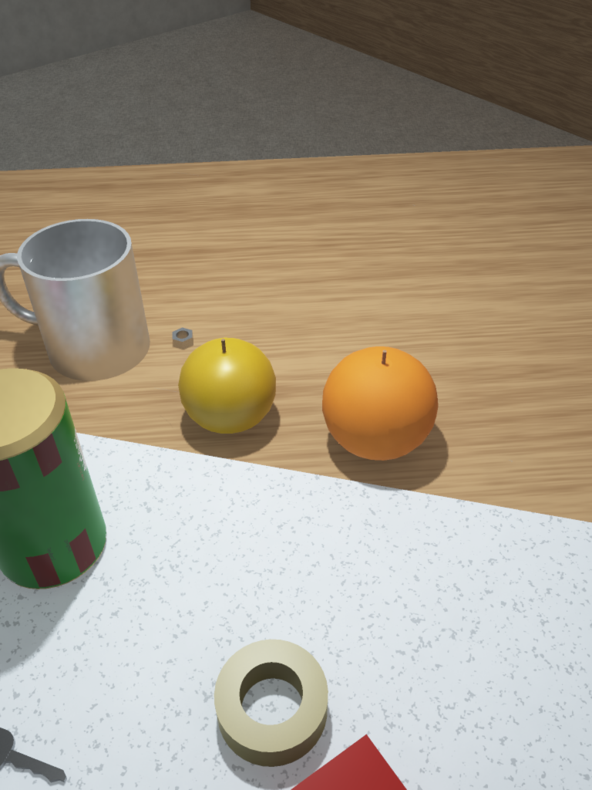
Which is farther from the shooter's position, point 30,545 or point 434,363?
point 434,363

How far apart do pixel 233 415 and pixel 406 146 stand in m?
2.670

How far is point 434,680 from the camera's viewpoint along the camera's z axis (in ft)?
1.286

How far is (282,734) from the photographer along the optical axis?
1.161 ft

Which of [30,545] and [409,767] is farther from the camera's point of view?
[30,545]

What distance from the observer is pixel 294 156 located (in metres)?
2.856

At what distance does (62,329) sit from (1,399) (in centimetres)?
16.6

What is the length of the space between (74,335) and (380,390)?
0.231 metres

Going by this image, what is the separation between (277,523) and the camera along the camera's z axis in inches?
18.35

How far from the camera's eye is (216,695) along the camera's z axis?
36.8cm

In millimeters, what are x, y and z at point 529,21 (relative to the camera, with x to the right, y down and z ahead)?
(923, -1479, 2902)

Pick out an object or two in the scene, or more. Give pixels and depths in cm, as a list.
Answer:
- nut (183,338): 60.1 cm

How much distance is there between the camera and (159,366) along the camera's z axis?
57.7 centimetres

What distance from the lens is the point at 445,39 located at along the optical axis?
3.242m

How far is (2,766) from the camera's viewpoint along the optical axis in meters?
0.362

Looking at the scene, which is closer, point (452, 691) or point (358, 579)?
point (452, 691)

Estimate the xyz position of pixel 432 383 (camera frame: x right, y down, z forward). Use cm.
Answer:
(8.9, -0.8, 47.9)

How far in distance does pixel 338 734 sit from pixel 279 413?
23.2cm
